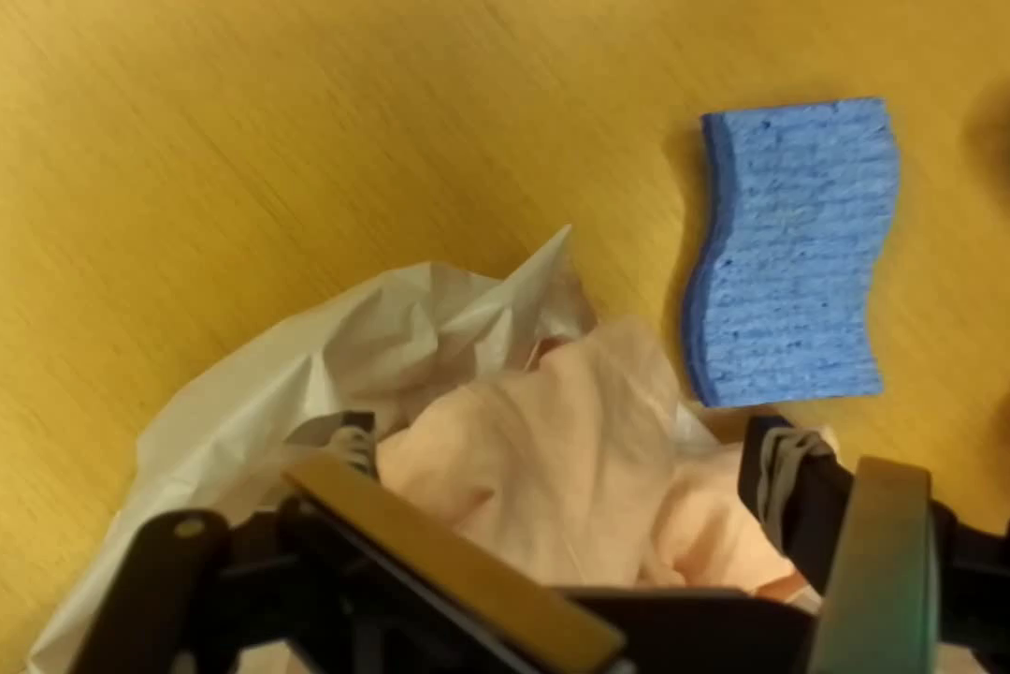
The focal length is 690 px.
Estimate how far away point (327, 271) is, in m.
0.279
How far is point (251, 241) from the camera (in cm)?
27.9
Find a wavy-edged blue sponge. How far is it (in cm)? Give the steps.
Position in the image: (805, 157)
Edges: (778, 401), (802, 106)
Size in the image = √((802 - 778)² + (401 - 106)²) = 296 px
Physical size ≈ 10.7 cm
Distance from the camera = focal length · physical size / size in the image = 690 · 10.7 / 296 = 24.9 cm
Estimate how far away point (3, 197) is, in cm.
28.2
